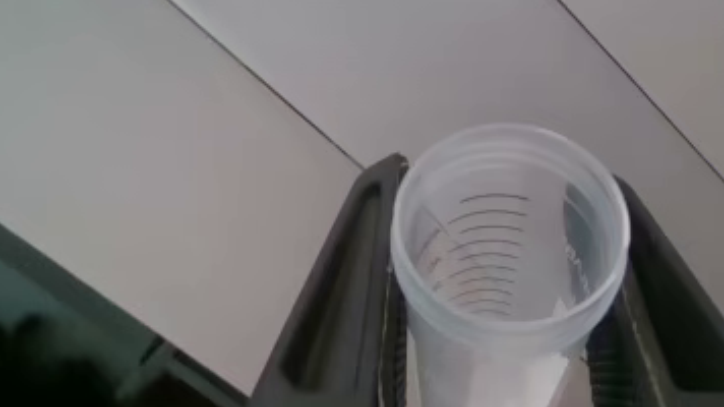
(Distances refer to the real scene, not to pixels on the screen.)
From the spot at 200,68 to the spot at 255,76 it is 8.1cm.
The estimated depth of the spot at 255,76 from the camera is 102.2cm.
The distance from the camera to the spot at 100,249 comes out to 104.4cm.
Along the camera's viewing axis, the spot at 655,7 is 85.9cm out.
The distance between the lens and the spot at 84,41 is 100.2cm.
